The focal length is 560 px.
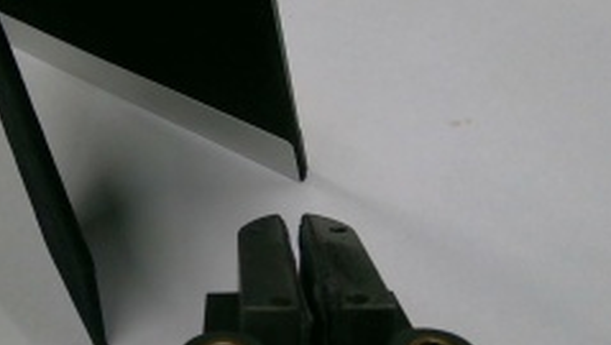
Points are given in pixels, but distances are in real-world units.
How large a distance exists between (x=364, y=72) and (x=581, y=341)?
5.02 inches

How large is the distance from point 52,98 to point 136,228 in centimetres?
7.7

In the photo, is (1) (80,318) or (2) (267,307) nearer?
(2) (267,307)

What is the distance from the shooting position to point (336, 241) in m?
0.096

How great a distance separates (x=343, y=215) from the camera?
0.194 m

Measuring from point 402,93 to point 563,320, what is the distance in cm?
10.4

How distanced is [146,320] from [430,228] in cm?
9.9

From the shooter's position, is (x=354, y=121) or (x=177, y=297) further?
(x=354, y=121)

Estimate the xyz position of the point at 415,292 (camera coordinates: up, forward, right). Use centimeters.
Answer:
(-3.8, 17.8, 3.4)

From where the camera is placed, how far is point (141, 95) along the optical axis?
0.698 ft

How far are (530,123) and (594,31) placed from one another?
0.067m

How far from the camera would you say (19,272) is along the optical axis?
6.86 inches

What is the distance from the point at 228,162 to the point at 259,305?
134 mm

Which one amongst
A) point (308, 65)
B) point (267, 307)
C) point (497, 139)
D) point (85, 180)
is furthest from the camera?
point (308, 65)

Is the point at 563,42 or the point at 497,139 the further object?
the point at 563,42

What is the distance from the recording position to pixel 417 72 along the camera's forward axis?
0.239m

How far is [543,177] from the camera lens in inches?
8.21

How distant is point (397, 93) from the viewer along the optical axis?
23.2cm

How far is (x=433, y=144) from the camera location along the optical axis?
8.50 inches

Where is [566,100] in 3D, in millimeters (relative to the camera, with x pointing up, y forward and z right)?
(27, 233, 101)

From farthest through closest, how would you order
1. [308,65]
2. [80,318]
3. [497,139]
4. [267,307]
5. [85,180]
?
[308,65] > [497,139] > [85,180] > [80,318] > [267,307]

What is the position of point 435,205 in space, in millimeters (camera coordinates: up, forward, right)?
(-12, 199, 45)

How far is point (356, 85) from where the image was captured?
9.21 inches
